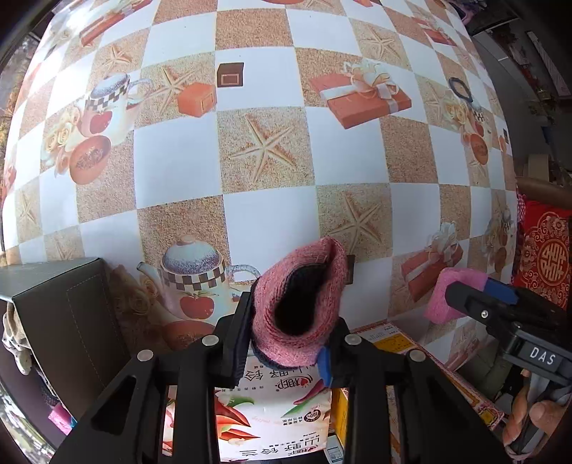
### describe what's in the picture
A black gripper holds a pink fabric item with a dark inside over a table, with small blocks and packaging around and another robot arm at the right.

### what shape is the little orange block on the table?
Roughly a cube

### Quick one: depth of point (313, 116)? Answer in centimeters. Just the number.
14.4

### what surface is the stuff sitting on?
It's a table covered with a checked, printed tablecloth.

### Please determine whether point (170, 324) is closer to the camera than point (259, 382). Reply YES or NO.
NO

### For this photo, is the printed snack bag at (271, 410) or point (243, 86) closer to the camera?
printed snack bag at (271, 410)

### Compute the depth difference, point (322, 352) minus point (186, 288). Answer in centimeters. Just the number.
-7.2

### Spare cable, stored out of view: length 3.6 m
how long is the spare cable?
3.6 m

